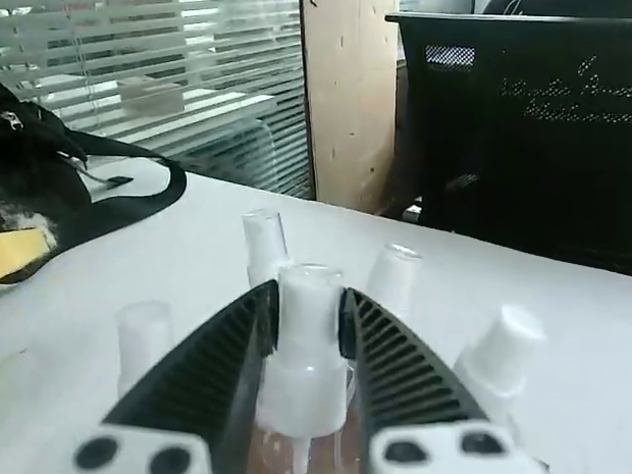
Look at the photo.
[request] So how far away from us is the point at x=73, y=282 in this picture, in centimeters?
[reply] 46.2
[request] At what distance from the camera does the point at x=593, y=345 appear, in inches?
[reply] 13.2
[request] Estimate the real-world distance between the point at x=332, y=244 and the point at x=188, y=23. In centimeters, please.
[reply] 54.8
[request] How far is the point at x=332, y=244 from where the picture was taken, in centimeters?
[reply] 48.7
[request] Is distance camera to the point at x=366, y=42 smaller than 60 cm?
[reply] No
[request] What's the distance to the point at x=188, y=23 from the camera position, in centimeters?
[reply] 80.2
